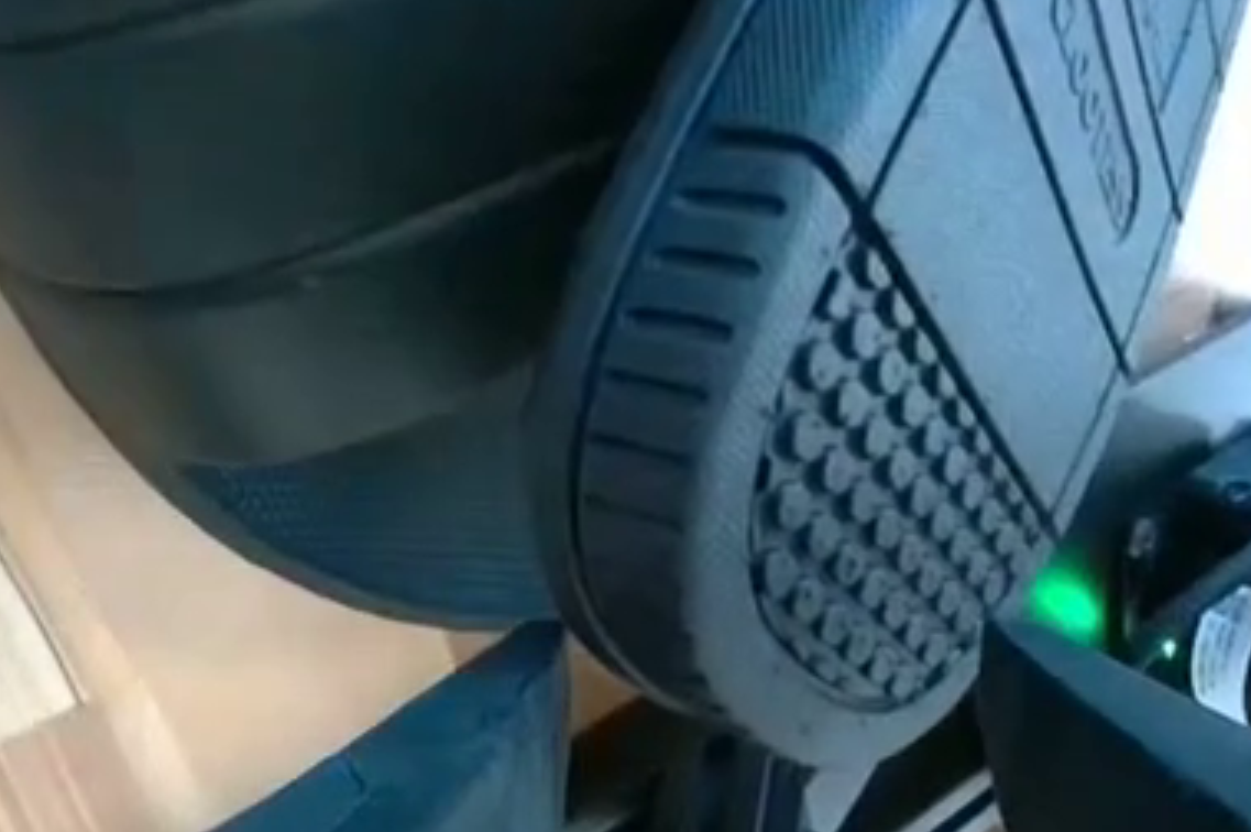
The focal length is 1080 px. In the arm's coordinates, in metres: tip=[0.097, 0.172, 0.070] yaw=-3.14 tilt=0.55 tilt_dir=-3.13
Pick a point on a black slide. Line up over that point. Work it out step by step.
Black slide: pixel (866, 444)
Spot straight below the gripper: (792, 664)
Error right in the picture ≈ 0.005 m
Error up in the picture ≈ 0.024 m
Picture right, in the arm's axes = (cos(yaw), sin(yaw)) = (cos(-3.14), sin(-3.14)) = (-1.000, -0.002)
Picture up, in the arm's axes = (-sin(yaw), cos(yaw)) = (0.002, -1.000)
Move = error right * picture right + error up * picture up = 0.005 * (-1.000, -0.002) + 0.024 * (0.002, -1.000) = (-0.005, -0.024) m
Goal = tip + move = (0.097, 0.172) + (-0.005, -0.024) = (0.092, 0.148) m
Distance to move = sqrt((-0.005)^2 + (-0.024)^2) = 0.025 m
Already lined up (within 0.02 m)? 0.025 >= 0.02, so no
